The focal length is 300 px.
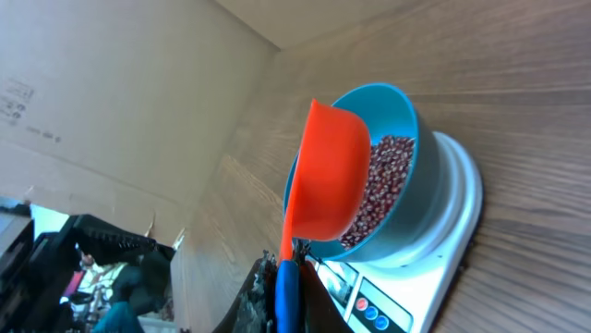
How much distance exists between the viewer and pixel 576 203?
0.672 ft

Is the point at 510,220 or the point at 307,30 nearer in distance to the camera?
the point at 510,220

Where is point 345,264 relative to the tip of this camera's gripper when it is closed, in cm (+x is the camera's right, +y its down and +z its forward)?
(5.8, 7.4, 23.4)

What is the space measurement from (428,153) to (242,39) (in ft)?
2.970

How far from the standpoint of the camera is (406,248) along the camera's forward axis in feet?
0.819

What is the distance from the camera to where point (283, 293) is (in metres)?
0.070

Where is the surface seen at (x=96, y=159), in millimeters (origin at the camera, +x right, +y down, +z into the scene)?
(-606, -17, 919)

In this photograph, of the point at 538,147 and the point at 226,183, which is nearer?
the point at 538,147

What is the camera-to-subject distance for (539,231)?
21.5 centimetres

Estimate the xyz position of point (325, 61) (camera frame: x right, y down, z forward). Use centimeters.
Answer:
(7.0, -22.3, 64.6)

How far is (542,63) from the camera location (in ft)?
0.862

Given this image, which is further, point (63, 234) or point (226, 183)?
point (226, 183)

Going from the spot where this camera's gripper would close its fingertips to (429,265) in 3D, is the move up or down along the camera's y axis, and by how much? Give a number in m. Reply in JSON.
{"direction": "down", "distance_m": 0.049}

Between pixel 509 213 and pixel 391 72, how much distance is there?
26.9 cm

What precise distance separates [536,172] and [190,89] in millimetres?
933

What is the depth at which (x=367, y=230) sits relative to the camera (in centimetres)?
27.8

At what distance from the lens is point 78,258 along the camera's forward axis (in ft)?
0.995

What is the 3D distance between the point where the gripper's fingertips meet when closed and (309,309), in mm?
32

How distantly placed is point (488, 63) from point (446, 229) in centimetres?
19.0

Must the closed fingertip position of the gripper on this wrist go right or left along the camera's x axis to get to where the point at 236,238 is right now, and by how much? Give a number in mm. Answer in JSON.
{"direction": "left", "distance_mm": 122}

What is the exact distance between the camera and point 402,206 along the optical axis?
20.1 cm

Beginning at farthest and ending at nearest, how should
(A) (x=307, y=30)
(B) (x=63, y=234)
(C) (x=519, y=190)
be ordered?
(A) (x=307, y=30) → (B) (x=63, y=234) → (C) (x=519, y=190)

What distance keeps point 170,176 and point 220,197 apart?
0.254 m

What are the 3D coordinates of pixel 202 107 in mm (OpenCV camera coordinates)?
(-299, -189, 992)

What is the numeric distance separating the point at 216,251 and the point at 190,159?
0.406 metres

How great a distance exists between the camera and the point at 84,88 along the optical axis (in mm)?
869

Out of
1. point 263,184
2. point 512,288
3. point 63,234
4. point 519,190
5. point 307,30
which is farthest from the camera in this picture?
point 307,30
